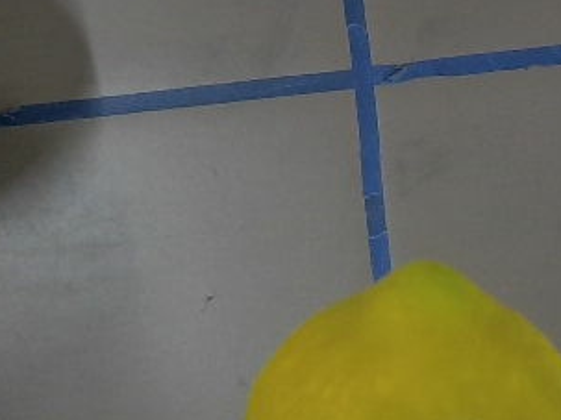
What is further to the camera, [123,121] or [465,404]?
[123,121]

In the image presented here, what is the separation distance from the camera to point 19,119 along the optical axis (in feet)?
1.462

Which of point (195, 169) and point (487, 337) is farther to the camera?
point (195, 169)

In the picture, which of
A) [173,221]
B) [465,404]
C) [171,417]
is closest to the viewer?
[465,404]

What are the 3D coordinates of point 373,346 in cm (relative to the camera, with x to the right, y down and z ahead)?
(1.4, 2.1, 13.4)

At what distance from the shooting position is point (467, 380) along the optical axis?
12.9 cm

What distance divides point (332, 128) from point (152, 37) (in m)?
0.100

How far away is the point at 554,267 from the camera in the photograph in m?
0.451

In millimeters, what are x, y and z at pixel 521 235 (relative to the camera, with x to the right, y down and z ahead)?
(127, 14, 448)

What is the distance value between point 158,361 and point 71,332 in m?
0.049

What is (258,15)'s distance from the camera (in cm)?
42.2

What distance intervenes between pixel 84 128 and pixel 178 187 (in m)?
0.056

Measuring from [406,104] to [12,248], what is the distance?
0.723ft

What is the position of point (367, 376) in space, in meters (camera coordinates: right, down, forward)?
(0.013, 0.025, 0.131)

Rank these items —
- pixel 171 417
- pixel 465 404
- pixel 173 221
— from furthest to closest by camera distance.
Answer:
pixel 171 417
pixel 173 221
pixel 465 404

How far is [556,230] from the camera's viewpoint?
0.445m

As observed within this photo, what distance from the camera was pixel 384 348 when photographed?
0.437ft

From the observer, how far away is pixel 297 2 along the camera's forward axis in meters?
0.419

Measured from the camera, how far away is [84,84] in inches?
17.23

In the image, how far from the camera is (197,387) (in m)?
0.484

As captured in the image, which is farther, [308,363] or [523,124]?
[523,124]

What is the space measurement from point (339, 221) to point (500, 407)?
325 millimetres
